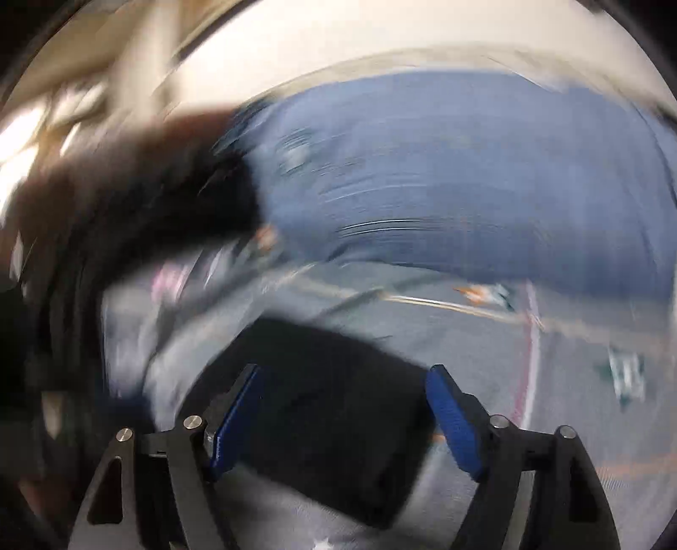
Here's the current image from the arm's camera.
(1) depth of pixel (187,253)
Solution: About 50.7 centimeters.
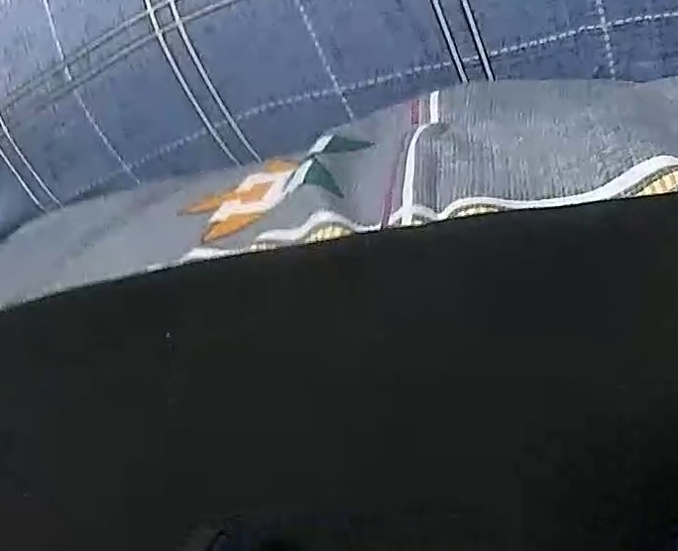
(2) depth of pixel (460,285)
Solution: About 17.5 centimeters.
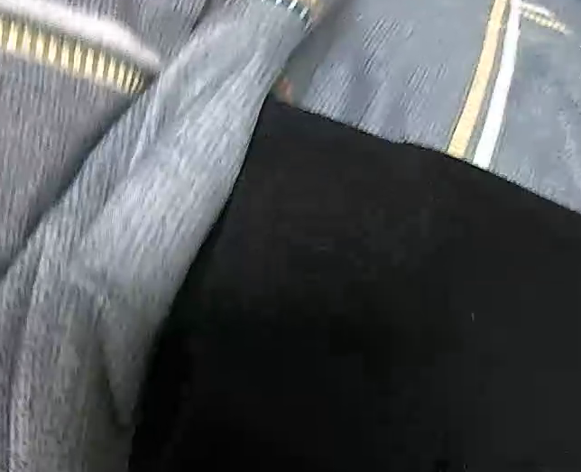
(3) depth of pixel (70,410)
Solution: About 10.6 centimeters.
